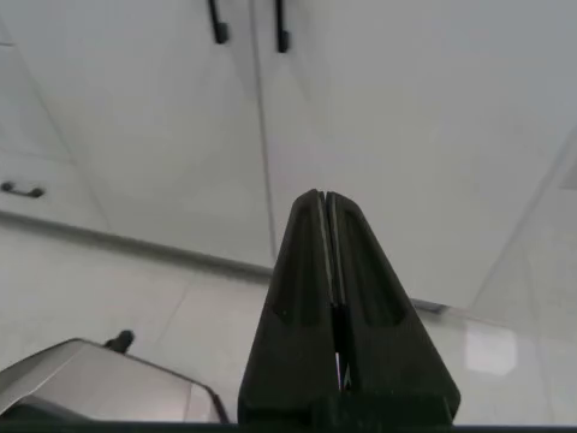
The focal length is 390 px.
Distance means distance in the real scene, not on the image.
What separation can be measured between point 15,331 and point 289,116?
2.625 feet

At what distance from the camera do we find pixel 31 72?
626 millimetres

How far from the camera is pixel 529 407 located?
72.4 centimetres

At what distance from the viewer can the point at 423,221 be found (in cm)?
64.0

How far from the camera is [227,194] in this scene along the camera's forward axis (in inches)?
28.16

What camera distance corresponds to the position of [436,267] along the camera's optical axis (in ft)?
2.357

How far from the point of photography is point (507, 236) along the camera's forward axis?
24.05 inches

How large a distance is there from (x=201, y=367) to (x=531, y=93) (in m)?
0.735

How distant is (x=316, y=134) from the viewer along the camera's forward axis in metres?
0.570

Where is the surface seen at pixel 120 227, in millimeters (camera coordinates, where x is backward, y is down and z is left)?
(-899, 26, 384)

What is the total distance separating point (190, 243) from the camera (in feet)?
2.843

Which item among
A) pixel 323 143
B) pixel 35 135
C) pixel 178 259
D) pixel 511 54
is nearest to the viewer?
pixel 511 54

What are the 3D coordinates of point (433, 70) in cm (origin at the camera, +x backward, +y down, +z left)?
(-45.9, -17.4, -17.2)

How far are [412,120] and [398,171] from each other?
0.089 metres

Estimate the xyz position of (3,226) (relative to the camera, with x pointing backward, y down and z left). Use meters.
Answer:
(-1.075, 0.028, 0.784)

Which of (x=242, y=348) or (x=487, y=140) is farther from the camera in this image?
(x=242, y=348)

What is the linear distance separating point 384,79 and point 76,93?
0.488 m

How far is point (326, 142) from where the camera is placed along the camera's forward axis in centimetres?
57.6

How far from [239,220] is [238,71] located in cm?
31.2

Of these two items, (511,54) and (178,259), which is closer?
(511,54)

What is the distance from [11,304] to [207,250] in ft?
1.608

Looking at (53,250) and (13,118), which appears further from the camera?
(53,250)

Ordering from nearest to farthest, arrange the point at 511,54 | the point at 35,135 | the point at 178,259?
the point at 511,54 < the point at 35,135 < the point at 178,259
